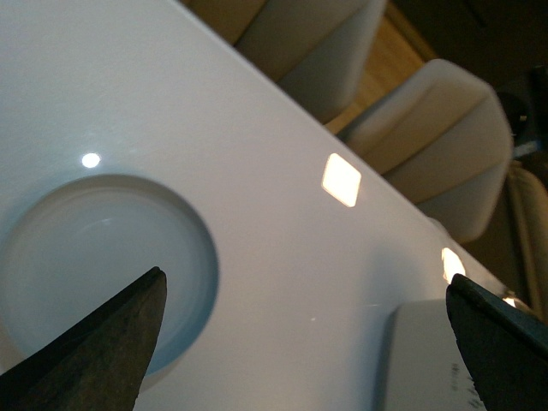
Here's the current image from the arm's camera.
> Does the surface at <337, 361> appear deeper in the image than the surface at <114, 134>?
yes
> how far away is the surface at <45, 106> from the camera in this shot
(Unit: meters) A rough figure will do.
0.36 m
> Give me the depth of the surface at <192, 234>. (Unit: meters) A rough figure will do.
0.40 m
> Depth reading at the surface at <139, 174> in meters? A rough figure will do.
0.39 m
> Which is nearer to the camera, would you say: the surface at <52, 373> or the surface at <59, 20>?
the surface at <52, 373>
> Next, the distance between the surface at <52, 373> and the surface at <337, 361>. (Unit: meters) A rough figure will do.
0.47 m
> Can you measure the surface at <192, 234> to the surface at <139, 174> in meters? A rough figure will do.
0.09 m
